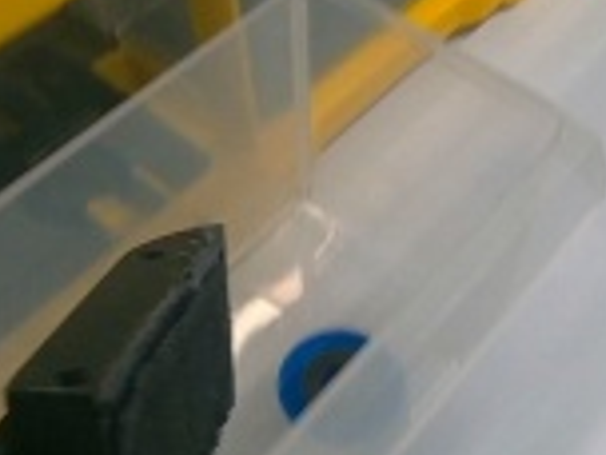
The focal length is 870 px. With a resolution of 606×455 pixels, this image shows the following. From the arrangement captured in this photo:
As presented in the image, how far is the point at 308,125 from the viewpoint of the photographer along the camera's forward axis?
8.99 inches

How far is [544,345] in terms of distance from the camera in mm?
249

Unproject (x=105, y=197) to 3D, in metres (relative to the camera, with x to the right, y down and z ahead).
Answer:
(-0.039, -0.006, 0.181)

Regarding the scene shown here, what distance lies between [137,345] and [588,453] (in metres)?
0.185

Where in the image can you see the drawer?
(416, 213)

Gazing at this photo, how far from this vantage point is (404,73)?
0.186 m

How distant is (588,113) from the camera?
0.989 ft

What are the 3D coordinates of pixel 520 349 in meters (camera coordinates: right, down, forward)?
(0.064, 0.036, 0.249)

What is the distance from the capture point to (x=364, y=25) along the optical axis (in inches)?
7.22

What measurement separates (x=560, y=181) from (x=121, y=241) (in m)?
0.095

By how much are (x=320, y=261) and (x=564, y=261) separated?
0.251 ft

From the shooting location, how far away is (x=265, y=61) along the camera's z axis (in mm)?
197

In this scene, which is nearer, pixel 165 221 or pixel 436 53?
pixel 436 53

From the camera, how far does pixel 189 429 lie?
0.285 feet

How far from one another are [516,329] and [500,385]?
19mm

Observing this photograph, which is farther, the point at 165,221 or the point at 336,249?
the point at 336,249

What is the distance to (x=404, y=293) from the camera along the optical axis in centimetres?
26.1

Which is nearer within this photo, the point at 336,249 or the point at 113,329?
the point at 113,329
